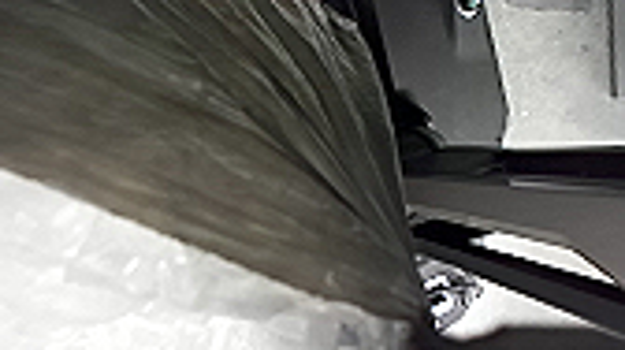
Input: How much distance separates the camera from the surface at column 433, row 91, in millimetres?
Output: 515 mm
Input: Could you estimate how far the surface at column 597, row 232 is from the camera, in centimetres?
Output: 17.8 cm
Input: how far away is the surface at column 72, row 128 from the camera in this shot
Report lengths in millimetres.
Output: 101 mm
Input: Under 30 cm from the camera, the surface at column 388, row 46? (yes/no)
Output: no
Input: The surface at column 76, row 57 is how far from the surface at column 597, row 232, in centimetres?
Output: 24.8 cm
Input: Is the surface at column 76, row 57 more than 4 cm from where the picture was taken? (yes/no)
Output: yes
